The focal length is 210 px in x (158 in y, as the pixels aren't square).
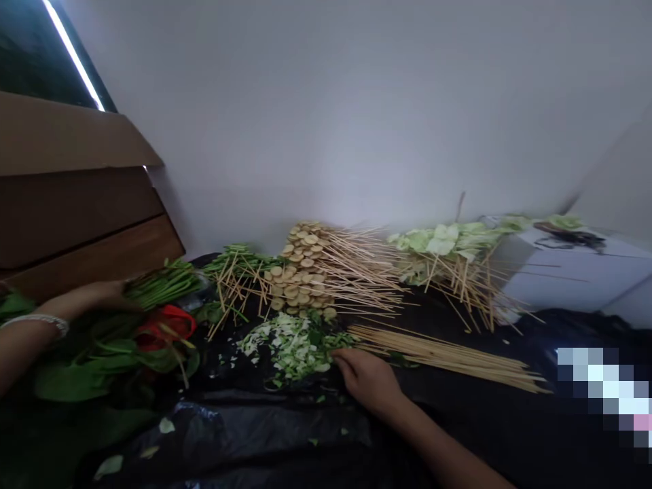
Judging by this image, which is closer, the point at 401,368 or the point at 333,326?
the point at 401,368

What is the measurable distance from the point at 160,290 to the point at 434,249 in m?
0.636

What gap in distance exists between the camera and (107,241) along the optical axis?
48.2cm

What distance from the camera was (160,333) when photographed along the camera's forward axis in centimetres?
34.4

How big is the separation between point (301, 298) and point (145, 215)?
1.721ft

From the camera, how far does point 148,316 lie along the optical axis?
15.77 inches

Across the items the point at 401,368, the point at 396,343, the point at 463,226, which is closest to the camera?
the point at 401,368

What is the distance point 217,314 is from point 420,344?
417 mm

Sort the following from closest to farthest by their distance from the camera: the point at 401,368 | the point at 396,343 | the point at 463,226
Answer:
1. the point at 401,368
2. the point at 396,343
3. the point at 463,226

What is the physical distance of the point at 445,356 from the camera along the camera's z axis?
38.8 cm

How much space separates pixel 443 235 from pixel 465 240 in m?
0.050

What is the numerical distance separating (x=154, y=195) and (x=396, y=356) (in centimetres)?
78.4

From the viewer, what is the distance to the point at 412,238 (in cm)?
56.1

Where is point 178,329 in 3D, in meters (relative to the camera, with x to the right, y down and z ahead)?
(-0.280, 0.213, 0.380)

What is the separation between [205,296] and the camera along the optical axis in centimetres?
50.9

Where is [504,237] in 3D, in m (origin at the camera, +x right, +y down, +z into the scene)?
(0.404, -0.019, 0.509)

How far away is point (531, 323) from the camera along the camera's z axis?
18.15 inches

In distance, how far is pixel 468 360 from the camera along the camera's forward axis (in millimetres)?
384

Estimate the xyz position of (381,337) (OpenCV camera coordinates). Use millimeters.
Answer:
(109, 246, 426)

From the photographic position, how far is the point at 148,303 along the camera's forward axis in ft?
1.344

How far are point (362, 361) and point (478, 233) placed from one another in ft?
1.483

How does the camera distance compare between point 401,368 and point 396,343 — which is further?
point 396,343

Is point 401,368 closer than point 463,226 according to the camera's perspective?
Yes
